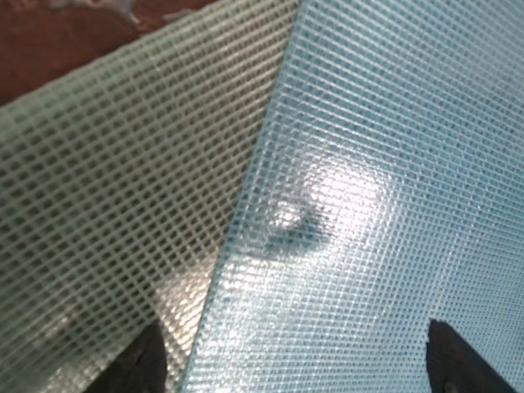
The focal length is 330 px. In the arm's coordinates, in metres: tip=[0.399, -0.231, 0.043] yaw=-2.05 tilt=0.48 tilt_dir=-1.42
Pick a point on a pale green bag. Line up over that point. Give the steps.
Pale green bag: at (5, 214)
Where the gripper would land: (271, 291)
Error right in the picture ~ -0.069 m
Error up in the picture ~ 0.037 m
Picture right, in the arm's axes = (cos(yaw), sin(yaw)) = (cos(-2.05), sin(-2.05)) = (-0.461, -0.887)
Picture up, in the arm's axes = (-sin(yaw), cos(yaw)) = (0.887, -0.461)
Move = error right * picture right + error up * picture up = -0.069 * (-0.461, -0.887) + 0.037 * (0.887, -0.461) = (0.065, 0.044) m
Goal = tip + move = (0.399, -0.231) + (0.065, 0.044) = (0.464, -0.187) m
Length of the move = sqrt(0.065**2 + 0.044**2) = 0.078 m
Lined up before moving (within 0.02 m)? 0.078 >= 0.02, so no
